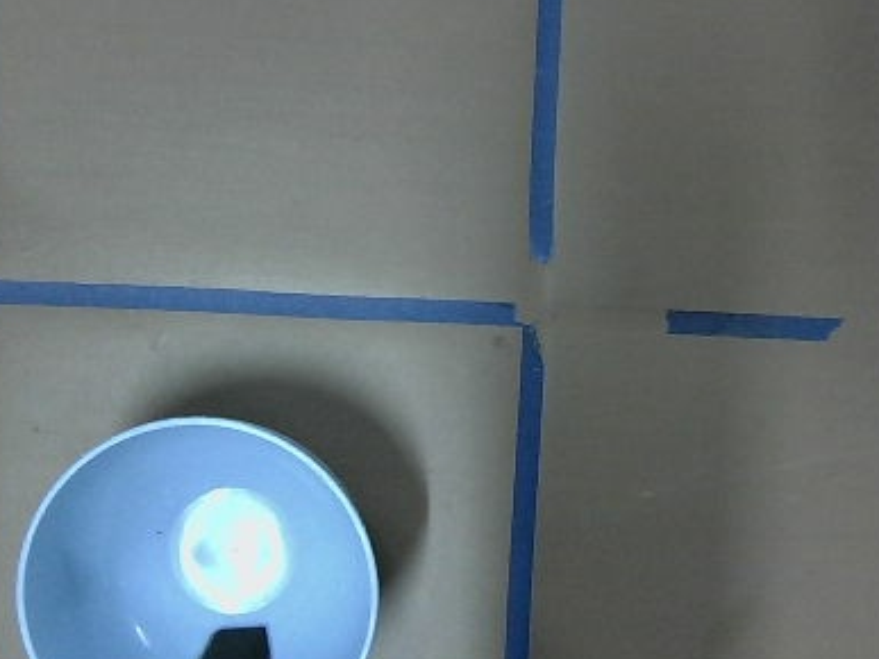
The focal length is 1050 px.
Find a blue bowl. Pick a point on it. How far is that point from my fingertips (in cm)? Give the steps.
Where the fingertips would meet: at (598, 636), depth ≈ 16.0 cm
Blue bowl: at (189, 528), depth ≈ 44.8 cm
Forward = object depth - fingertip depth = 44.8 - 16.0 = 28.8 cm
Right of the fingertips ≈ -15.3 cm
Down from the fingertips ≈ 5.9 cm
Straight-line distance = √(forward² + right² + down²) = √(28.8² + (-15.3)² + 5.9²) = 33.1 cm
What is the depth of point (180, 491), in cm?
44.1
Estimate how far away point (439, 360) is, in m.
0.45
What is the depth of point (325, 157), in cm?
44.1
